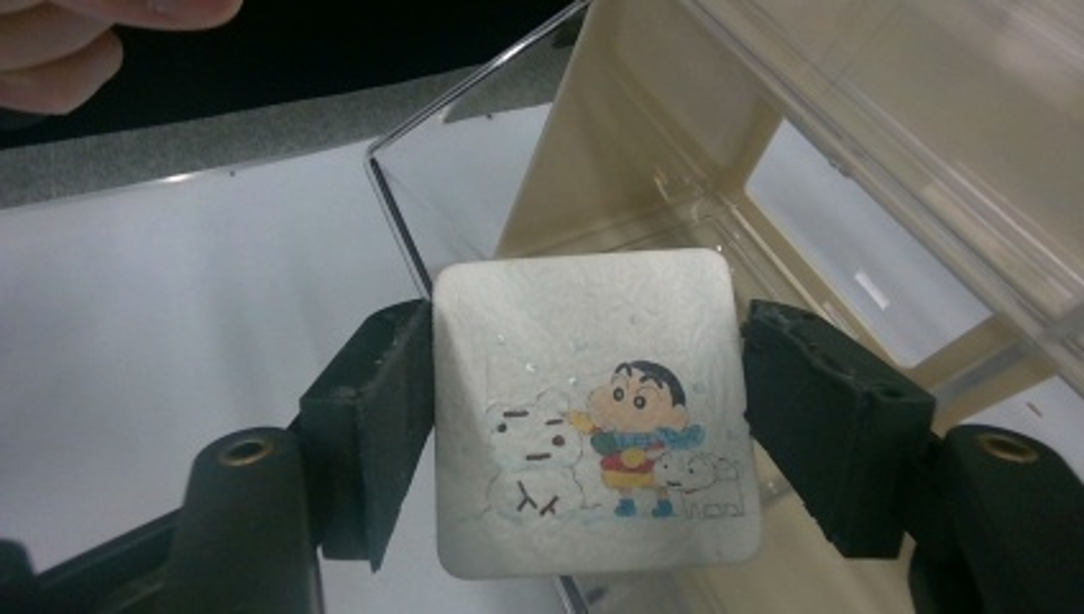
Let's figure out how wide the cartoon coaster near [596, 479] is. 47 millimeters.
